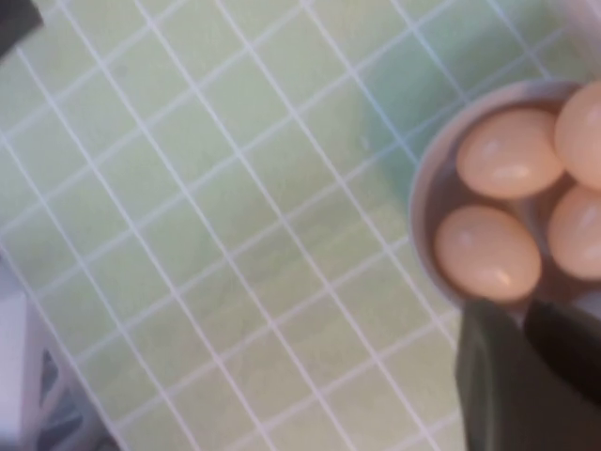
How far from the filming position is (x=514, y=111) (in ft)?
0.898

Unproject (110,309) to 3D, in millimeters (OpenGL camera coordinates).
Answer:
(-113, -48, -353)

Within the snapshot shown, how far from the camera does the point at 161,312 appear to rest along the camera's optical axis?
34.7 centimetres

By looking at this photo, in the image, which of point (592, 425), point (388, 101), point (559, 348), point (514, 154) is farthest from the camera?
point (388, 101)

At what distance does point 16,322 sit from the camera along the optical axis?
36.9 cm

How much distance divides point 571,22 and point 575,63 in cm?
2.1

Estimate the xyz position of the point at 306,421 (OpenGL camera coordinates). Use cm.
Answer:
(0.8, -11.0, -32.9)

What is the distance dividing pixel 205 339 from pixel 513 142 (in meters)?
0.203

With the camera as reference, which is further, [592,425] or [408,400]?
[408,400]

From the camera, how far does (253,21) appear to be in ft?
1.092

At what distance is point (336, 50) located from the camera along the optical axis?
32.3 cm

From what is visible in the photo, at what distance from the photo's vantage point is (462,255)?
27.1cm

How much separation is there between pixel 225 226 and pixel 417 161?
0.117 metres

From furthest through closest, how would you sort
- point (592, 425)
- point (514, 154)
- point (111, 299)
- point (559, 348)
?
point (111, 299) > point (514, 154) > point (559, 348) > point (592, 425)

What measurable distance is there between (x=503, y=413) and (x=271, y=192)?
266 mm

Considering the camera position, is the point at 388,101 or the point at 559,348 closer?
the point at 559,348

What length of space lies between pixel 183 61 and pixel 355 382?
0.704ft

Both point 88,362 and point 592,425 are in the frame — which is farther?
point 88,362

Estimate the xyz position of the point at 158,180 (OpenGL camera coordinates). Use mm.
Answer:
(-82, 31, -346)

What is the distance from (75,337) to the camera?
1.175 feet

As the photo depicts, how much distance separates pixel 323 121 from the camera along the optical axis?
325 mm

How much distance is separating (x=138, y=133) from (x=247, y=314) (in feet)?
0.423

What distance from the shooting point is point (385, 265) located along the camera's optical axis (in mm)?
319
